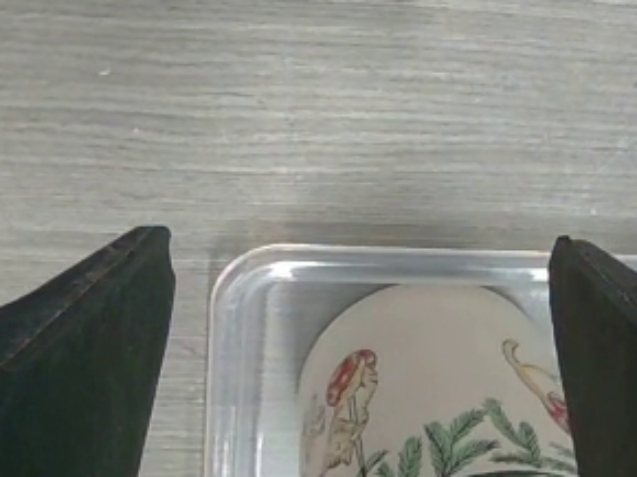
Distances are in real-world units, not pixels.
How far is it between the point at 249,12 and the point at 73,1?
0.056 meters

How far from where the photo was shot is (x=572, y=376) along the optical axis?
0.133m

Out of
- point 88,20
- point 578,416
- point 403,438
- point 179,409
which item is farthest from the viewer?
point 179,409

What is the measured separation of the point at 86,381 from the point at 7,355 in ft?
0.056

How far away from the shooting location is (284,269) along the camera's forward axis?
316 mm

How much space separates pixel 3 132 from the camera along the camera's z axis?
294 mm

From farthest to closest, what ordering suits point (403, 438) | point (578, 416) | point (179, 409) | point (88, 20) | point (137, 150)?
point (179, 409) → point (137, 150) → point (88, 20) → point (403, 438) → point (578, 416)

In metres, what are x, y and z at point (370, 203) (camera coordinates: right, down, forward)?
(0.019, -0.013, 0.315)

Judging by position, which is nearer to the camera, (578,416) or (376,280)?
(578,416)

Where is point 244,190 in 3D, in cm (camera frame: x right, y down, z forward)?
(-2.6, -1.8, 30.9)

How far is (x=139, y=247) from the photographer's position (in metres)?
0.136

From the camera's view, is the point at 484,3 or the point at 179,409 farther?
the point at 179,409

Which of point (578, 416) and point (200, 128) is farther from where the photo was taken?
point (200, 128)

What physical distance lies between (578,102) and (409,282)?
0.298ft

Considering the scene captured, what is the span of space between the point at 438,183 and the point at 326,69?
0.060 meters

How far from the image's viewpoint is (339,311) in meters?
0.332

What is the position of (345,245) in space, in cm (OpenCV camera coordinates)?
(1.0, 0.2, 32.1)

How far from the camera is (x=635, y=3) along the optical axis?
0.941ft

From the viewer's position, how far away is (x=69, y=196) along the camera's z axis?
30.6 centimetres

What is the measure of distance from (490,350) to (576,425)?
0.157m

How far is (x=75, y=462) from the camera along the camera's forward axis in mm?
106

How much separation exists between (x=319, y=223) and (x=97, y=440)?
0.207 meters

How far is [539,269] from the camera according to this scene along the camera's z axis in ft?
1.080
